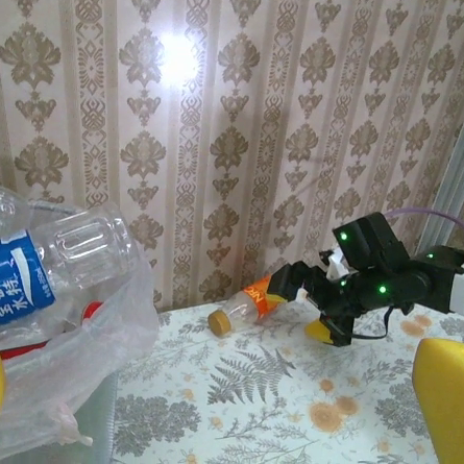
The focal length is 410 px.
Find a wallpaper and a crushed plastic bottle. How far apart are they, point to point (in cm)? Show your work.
Wallpaper: pixel (252, 106), depth ≈ 63.3 cm
Crushed plastic bottle: pixel (11, 276), depth ≈ 28.9 cm
Difference across the image ≈ 30.5 cm
Depth difference = 63.3 - 28.9 = 34.4 cm
Distance = √(difference across the image² + depth difference²) = √(30.5² + 34.4²) = 46.0 cm
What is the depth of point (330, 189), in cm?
78.2
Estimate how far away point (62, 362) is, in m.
0.278
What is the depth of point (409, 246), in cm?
97.5
